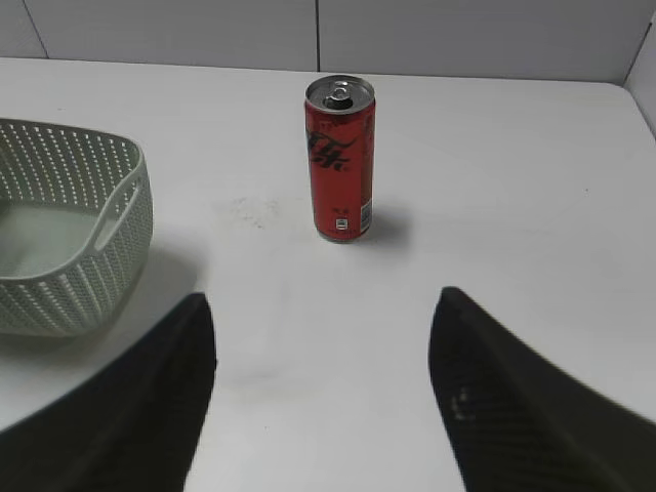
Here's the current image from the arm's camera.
Q: Can the hand, opened 4 cm, get around the cola at (338, 158)? True or false?
A: False
Q: real length of the cola at (338, 158)? Use centimetres. No need to be exact.
A: About 15 cm
Q: closest to cam between the basket at (62, 267) and the cola at (338, 158)?
A: The basket
